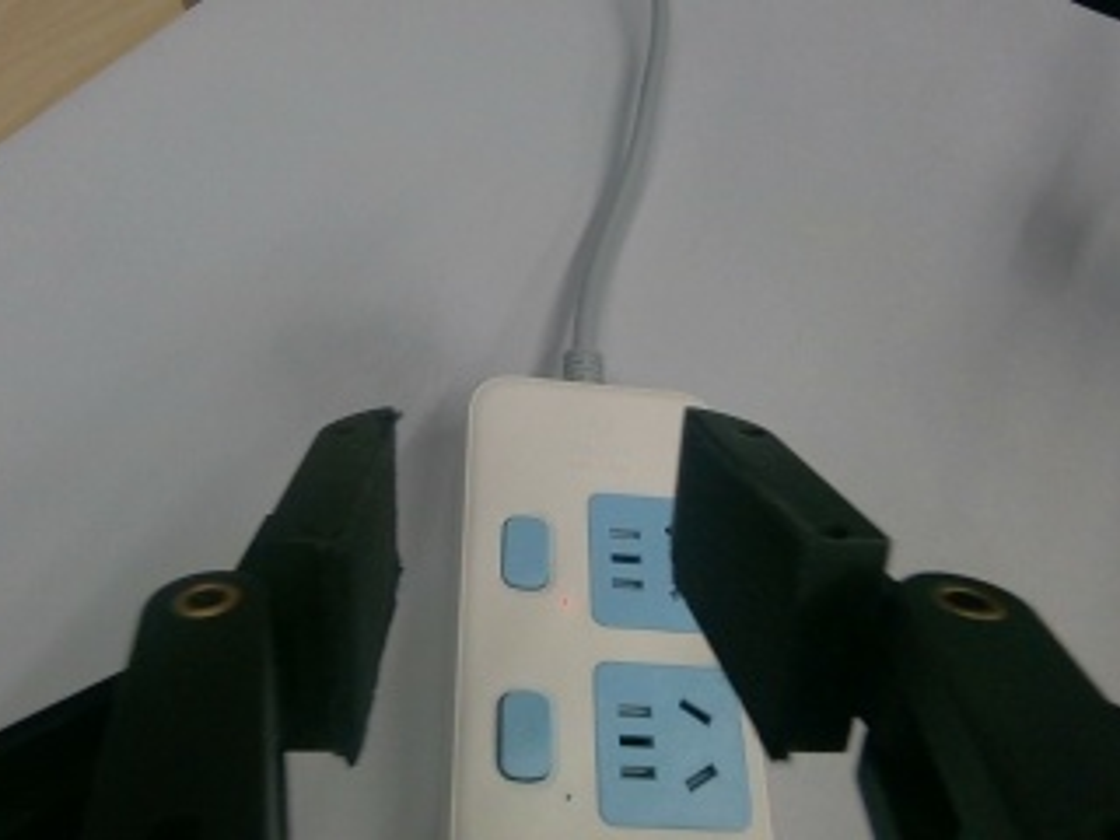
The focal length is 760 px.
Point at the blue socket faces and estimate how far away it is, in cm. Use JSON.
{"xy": [656, 698], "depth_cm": 17.5}
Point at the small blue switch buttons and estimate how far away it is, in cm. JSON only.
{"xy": [526, 547], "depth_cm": 18.8}
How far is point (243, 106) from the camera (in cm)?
28.5
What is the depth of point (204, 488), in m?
0.216
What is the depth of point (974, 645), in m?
0.062
